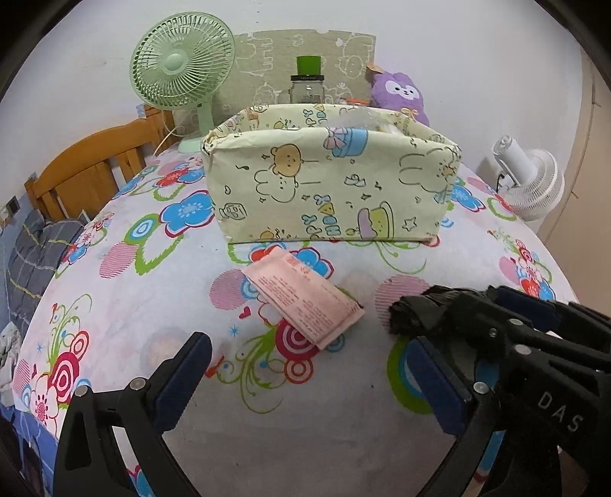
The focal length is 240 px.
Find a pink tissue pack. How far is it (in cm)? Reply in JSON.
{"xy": [315, 307], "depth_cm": 15.1}
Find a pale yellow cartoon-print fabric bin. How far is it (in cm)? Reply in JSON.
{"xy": [285, 176], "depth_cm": 15.4}
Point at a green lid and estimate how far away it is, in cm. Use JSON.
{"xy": [308, 64], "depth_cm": 35.1}
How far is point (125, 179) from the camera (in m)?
0.578
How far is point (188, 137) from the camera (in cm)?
45.4
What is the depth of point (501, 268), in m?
0.184
